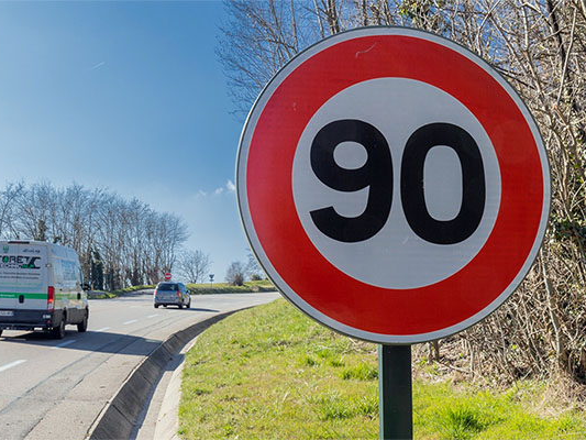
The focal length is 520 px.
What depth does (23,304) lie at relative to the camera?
13.2 m

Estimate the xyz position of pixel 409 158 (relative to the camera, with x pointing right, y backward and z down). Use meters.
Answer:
(0.31, -1.35, -0.16)

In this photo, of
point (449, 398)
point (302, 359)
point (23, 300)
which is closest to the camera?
point (449, 398)

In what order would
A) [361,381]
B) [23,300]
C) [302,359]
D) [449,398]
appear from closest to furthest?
[449,398] → [361,381] → [302,359] → [23,300]

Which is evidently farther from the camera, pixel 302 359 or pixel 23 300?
pixel 23 300

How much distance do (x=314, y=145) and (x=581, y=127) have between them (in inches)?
163

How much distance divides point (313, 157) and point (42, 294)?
544 inches

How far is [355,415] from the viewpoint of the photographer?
4628 millimetres

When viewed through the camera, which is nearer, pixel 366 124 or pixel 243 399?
pixel 366 124

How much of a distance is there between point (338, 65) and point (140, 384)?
8.10m

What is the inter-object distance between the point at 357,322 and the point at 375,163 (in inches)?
16.1

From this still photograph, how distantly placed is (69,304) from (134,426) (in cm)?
933

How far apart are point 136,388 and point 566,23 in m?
7.39

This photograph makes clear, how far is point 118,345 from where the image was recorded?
12.7 metres

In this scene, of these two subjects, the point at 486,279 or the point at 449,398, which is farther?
the point at 449,398

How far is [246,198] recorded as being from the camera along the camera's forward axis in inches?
51.9

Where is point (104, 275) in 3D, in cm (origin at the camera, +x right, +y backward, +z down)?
(-2611, -7188, 771)

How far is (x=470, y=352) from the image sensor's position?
19.1 ft

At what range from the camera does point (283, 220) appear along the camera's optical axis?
131cm

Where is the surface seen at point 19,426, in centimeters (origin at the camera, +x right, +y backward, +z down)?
(-309, -584, 232)

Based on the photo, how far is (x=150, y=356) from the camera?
34.8 feet

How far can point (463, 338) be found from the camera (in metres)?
5.98

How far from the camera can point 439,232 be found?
132 cm
